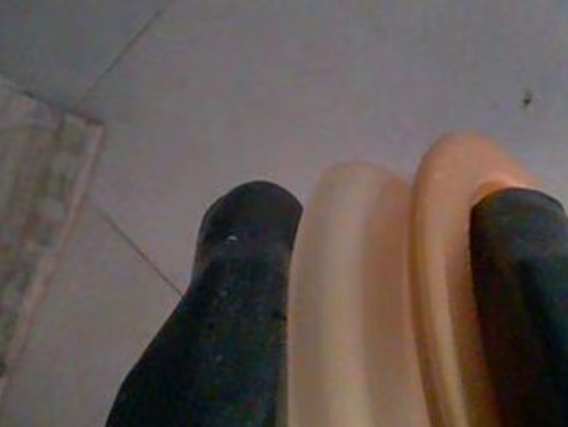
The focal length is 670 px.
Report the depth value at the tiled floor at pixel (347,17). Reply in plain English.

In camera coordinates, the tiled floor at pixel (347,17) has a depth of 64.9 centimetres.

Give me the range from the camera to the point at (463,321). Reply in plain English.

From the lens, the point at (463,321) is about 7.2 centimetres away.

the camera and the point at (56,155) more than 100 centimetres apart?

no

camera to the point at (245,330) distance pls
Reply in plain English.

The point at (245,330) has a depth from the camera of 6.4 centimetres.

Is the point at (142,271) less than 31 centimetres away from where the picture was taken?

no

